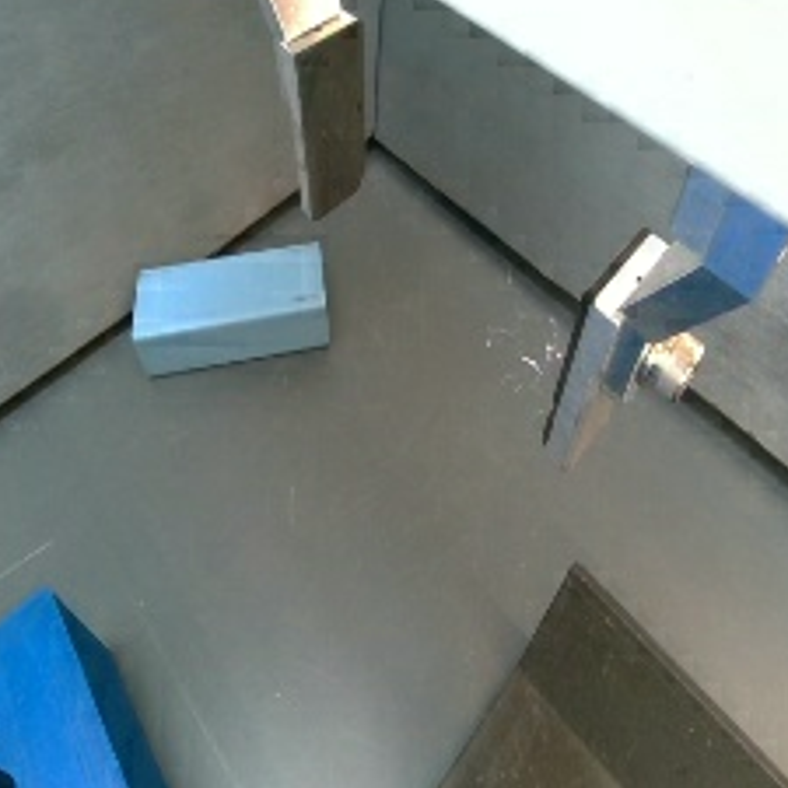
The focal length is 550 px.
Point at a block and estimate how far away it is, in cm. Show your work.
Location: (260, 306)
Endpoints: (135, 326), (324, 293)
Size in the image = sqrt((324 - 135)^2 + (326 - 293)^2) = 192 px
Actual size ≈ 9.9 cm
Depth = focal length * actual size / size in the image = 550 * 9.9 / 192 = 28.4 cm
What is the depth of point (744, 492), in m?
0.267
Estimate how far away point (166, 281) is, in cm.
29.7
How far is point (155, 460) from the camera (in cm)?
27.5
